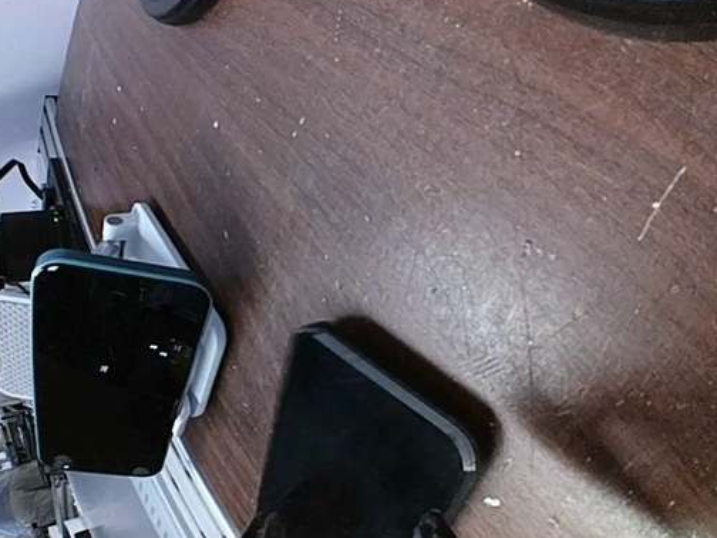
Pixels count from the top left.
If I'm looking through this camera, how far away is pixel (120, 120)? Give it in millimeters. about 281 millimeters
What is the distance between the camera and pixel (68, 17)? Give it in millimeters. about 415 millimeters
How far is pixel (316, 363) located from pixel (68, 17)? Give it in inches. about 20.0 inches
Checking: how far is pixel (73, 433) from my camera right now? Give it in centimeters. about 19.7 centimeters
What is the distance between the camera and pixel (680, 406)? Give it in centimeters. about 8.5 centimeters
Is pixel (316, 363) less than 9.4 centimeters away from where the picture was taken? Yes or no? no
